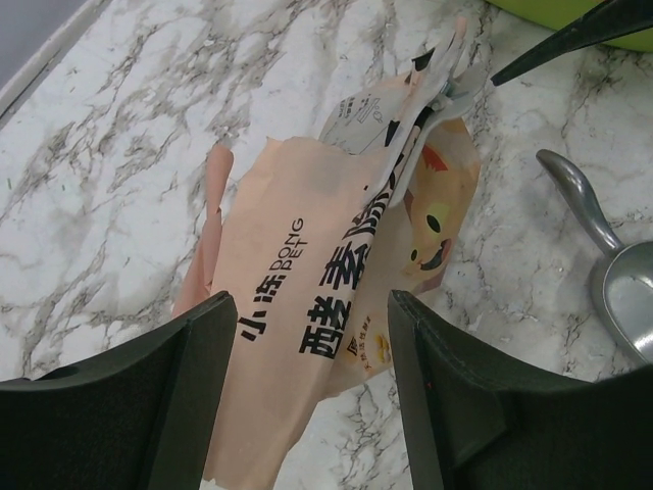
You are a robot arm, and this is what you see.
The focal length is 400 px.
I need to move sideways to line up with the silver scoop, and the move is twenty-four centimetres right.
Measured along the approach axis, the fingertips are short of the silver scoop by ten centimetres.
